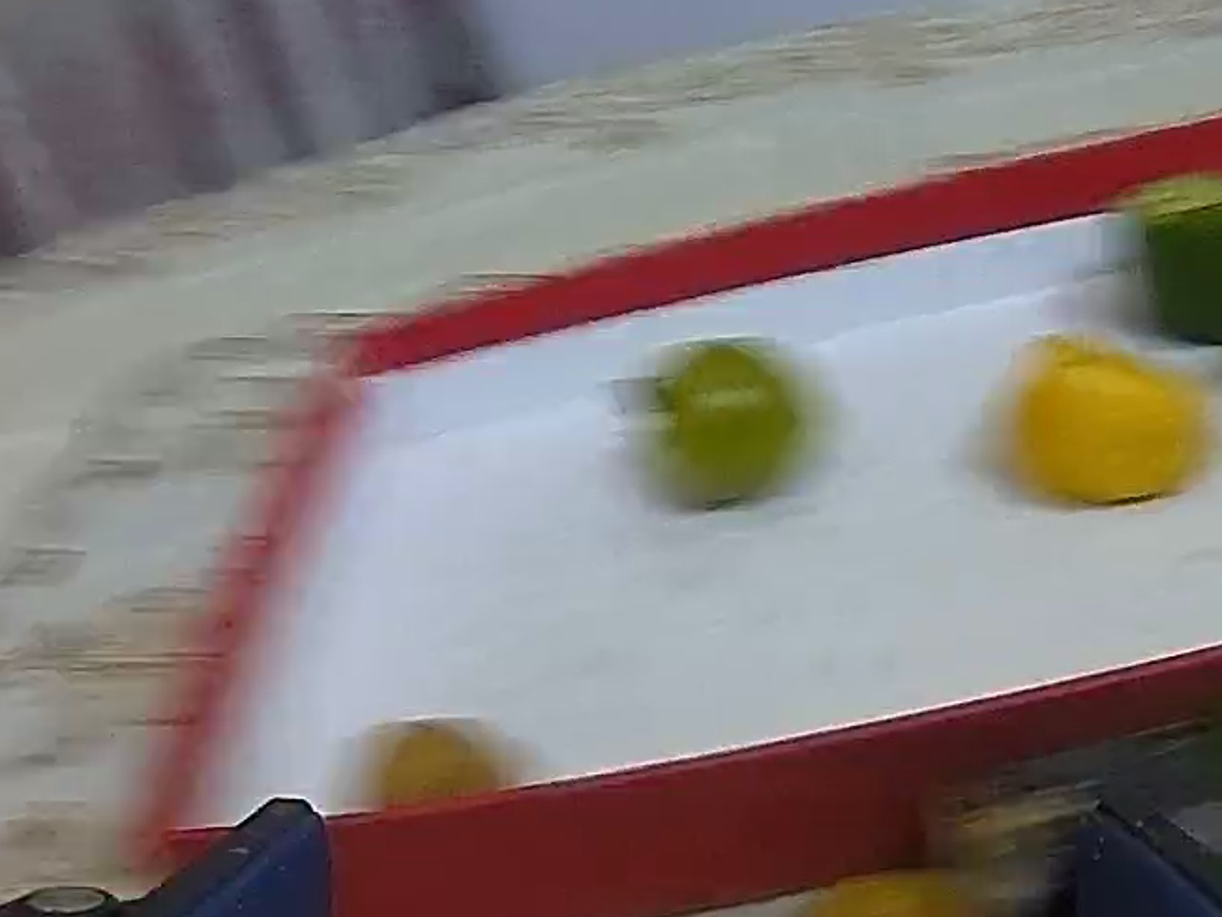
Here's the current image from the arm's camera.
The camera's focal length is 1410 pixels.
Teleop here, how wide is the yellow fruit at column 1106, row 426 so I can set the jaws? about 3.9 cm
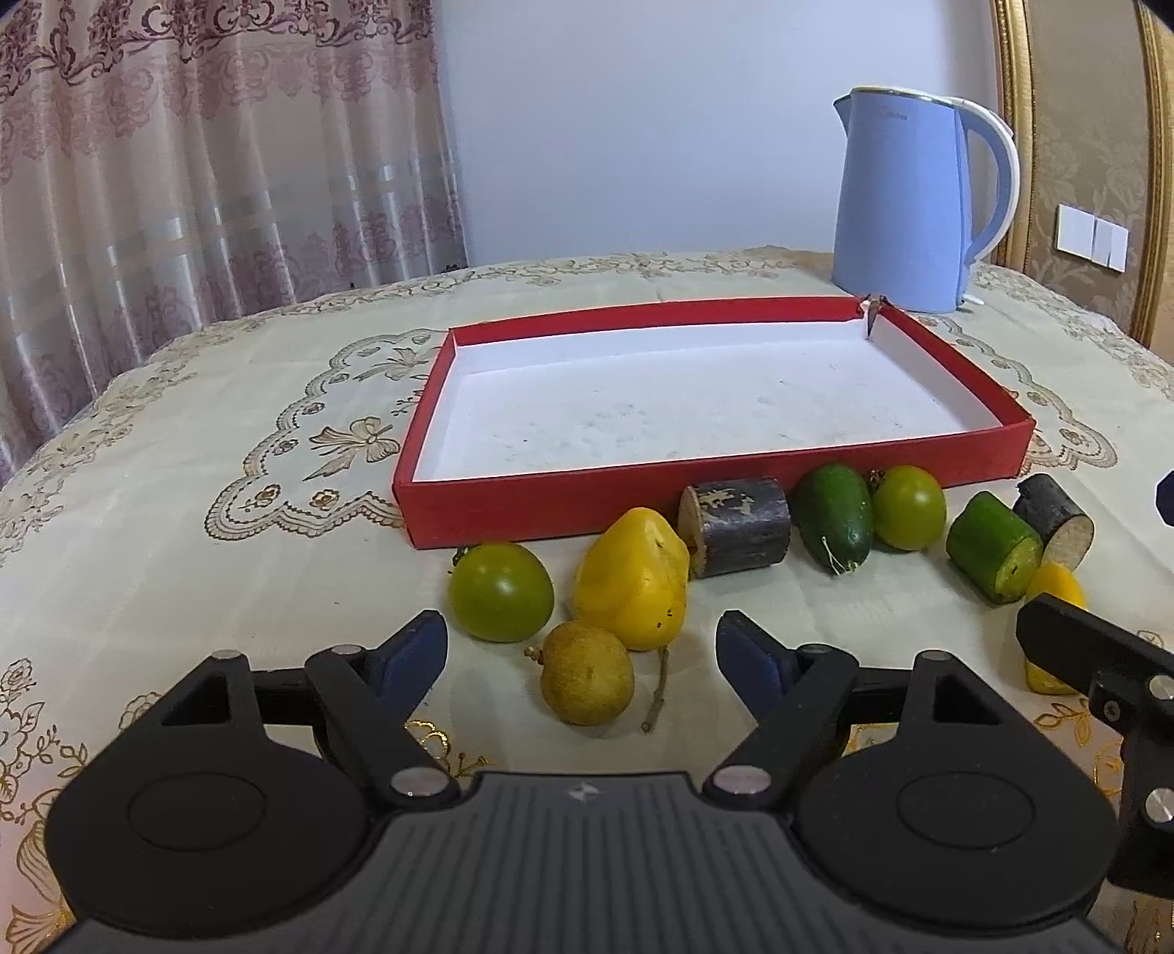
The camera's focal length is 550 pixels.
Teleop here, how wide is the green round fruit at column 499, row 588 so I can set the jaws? about 3.5 cm
